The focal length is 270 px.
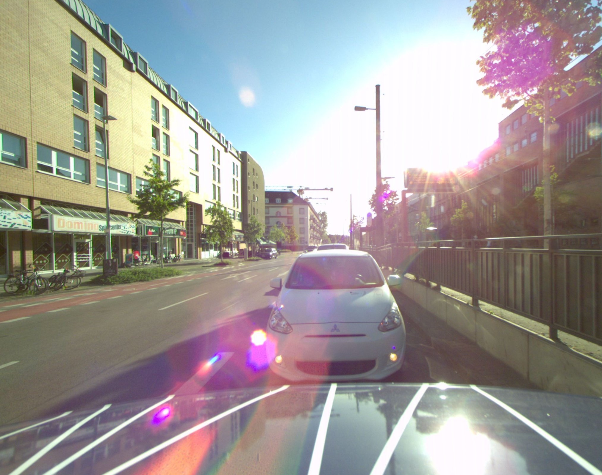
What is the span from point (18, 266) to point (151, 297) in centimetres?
1241

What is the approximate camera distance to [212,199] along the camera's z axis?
40571 millimetres

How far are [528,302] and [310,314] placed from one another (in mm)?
2319

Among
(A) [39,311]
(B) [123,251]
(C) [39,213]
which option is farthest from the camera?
(B) [123,251]

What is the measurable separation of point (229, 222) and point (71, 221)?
12.3m

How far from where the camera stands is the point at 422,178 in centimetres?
807

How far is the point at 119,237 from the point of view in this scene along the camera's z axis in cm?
2506

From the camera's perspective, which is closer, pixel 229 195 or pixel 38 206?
pixel 38 206

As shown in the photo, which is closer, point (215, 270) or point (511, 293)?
point (511, 293)

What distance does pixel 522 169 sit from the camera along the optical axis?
37.2 metres

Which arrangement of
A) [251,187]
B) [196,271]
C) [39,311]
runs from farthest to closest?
[251,187]
[196,271]
[39,311]

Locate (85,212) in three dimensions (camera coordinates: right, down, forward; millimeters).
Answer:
(-15013, -1722, 21495)

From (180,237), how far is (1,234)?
14818 millimetres

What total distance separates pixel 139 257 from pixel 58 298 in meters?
15.7

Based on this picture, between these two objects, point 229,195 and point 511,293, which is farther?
point 229,195

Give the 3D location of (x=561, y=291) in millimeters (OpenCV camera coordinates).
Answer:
(2312, 479, 2101)

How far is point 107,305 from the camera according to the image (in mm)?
9732

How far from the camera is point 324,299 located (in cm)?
354

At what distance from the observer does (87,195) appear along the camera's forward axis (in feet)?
69.8

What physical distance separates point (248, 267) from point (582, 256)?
78.5 feet

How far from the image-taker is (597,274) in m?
1.77

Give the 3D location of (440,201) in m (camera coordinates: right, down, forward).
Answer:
(36.40, -9.30, 66.26)

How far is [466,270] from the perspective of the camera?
380 cm
